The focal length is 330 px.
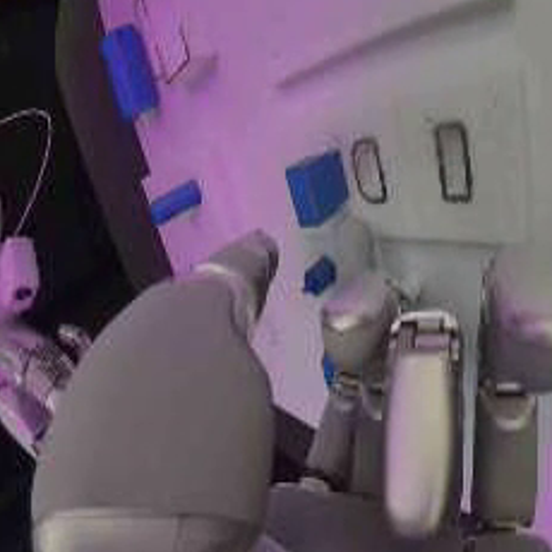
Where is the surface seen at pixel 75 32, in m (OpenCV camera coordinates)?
(-0.287, -0.281, 0.369)

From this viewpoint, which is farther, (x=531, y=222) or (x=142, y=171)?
(x=142, y=171)

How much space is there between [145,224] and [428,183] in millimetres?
389

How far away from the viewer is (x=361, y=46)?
11.1 cm

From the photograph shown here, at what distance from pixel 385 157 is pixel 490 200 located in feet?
0.14

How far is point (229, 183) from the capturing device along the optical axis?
0.712 feet

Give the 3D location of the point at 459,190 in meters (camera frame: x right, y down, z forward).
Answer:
(0.066, -0.025, 0.104)

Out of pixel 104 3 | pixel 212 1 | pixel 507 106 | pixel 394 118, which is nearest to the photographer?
pixel 507 106

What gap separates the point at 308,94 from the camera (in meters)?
0.14

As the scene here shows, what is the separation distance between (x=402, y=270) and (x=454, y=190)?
4.6 centimetres

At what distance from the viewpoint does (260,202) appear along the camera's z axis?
200 millimetres

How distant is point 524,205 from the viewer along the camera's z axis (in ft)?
0.29

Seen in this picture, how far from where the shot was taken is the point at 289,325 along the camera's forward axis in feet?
0.79

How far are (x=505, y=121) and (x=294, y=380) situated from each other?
228 millimetres

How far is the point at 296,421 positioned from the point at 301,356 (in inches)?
4.27

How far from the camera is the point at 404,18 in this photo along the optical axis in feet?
0.31

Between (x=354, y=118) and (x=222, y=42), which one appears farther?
(x=222, y=42)

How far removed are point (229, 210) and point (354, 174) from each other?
11.3 cm

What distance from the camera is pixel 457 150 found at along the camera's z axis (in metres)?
0.10

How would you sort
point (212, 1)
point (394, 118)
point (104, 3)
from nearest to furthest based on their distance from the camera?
point (394, 118) → point (212, 1) → point (104, 3)

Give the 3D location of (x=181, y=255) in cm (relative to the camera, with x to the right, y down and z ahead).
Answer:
(-9.6, -1.7, 32.0)

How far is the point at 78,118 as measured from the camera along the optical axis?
0.50 meters

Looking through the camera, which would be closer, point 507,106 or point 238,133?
point 507,106
